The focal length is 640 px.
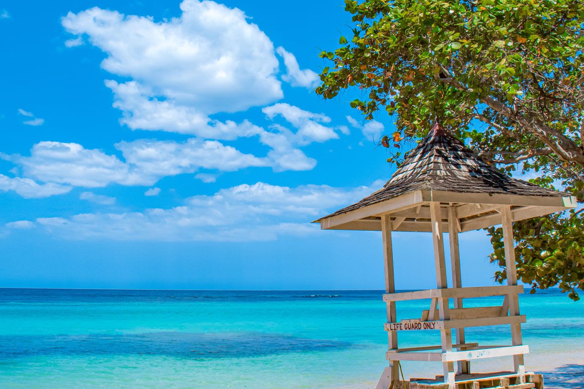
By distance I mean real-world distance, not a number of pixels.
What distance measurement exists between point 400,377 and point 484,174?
2.70 m

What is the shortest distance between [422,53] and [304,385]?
34.2ft

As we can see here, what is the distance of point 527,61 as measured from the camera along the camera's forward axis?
8.17 meters

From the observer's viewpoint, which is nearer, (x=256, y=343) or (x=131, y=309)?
(x=256, y=343)

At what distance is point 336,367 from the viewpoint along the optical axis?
20.0 m

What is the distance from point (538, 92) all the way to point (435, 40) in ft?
6.72

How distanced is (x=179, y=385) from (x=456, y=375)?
37.6ft

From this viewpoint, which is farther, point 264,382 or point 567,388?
point 264,382

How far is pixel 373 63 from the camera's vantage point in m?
9.79

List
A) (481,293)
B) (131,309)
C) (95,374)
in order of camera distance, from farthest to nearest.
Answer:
(131,309) > (95,374) > (481,293)

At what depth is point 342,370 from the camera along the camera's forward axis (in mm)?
19151

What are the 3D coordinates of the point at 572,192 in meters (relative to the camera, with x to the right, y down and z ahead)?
(4.07, -0.02, 9.15)

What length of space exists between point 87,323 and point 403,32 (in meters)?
41.4

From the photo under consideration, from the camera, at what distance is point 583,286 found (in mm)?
9618

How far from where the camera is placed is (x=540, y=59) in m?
8.58

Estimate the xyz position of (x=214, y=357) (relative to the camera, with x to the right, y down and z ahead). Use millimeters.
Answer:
(-2850, 6009, 23877)

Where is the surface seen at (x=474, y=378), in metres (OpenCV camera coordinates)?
(1.95, 1.96, 6.83)

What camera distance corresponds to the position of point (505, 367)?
1900cm

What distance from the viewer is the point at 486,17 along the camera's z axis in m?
7.81

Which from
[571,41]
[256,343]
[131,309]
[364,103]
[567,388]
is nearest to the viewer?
[571,41]

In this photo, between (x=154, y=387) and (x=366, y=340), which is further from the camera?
(x=366, y=340)

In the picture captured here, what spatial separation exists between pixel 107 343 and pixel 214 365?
427 inches

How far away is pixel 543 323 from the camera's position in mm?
43471
